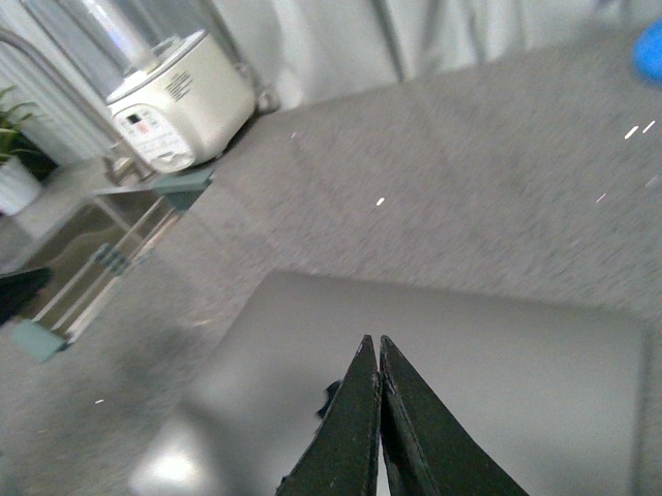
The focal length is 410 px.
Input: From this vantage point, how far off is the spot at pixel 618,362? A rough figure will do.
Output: 21 cm or so.
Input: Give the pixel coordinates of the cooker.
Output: 181,98
